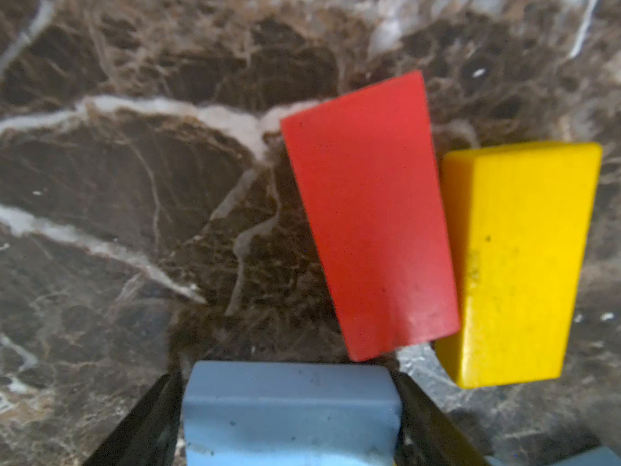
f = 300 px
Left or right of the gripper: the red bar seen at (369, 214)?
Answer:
right
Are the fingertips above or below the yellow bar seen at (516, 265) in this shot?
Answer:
below
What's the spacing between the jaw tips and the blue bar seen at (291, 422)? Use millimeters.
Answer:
13 mm
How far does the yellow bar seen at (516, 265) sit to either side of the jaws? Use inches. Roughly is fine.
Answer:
2 in to the right
